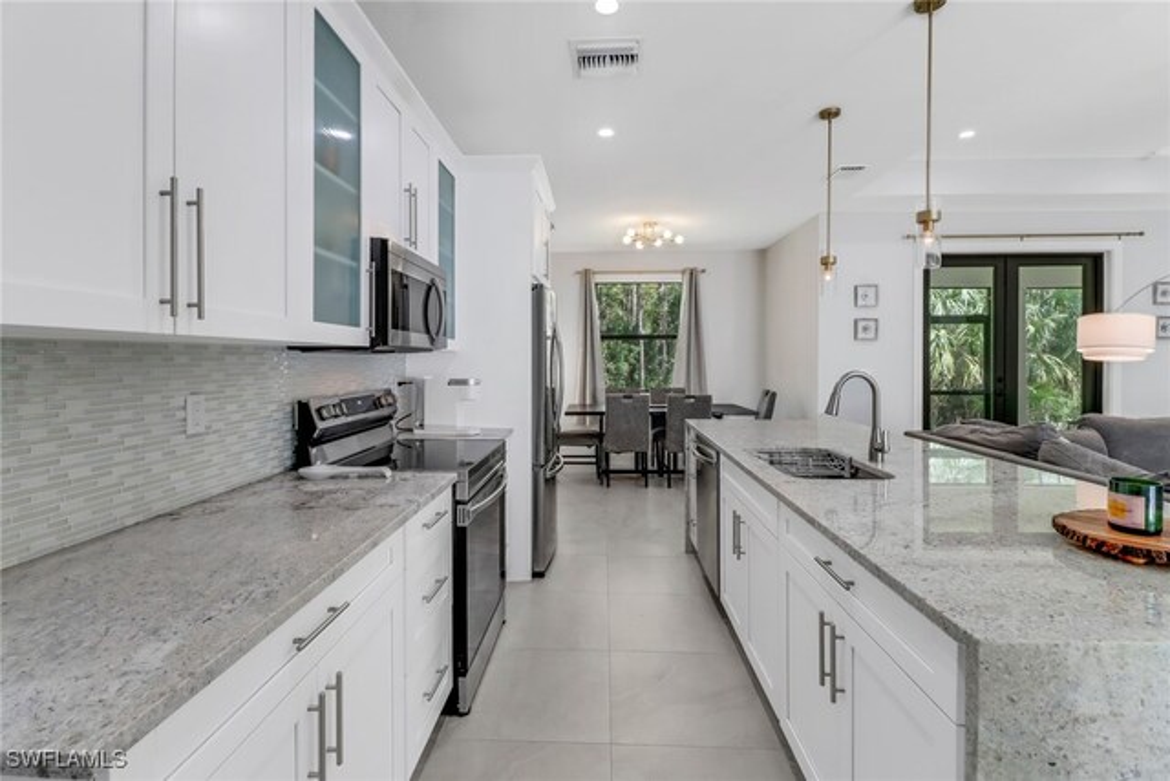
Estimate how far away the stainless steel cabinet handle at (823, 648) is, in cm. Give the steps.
Endpoints: (823, 612), (824, 685)
Actual size ≈ 18.2 cm
Size in pixels = sqrt((824 - 823)^2 + (685 - 612)^2) = 73 px
Focal length ≈ 560 px
Distance = focal length * actual size / size in pixels = 560 * 18.2 / 73 = 139.6 cm
